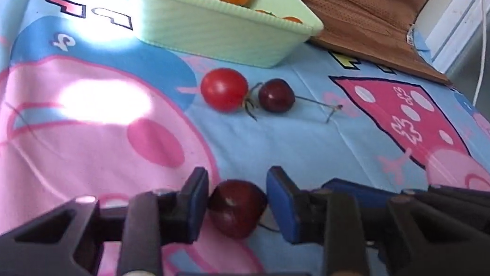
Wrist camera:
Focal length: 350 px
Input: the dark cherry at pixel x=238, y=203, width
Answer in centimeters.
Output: 2.3 cm
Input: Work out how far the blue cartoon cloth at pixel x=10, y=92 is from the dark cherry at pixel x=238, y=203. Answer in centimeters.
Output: 13.6 cm
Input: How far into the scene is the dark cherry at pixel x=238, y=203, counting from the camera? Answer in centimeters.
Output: 14.1 cm
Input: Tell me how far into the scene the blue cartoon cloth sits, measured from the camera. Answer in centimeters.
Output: 16.3 cm
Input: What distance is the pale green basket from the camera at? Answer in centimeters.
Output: 24.6 cm
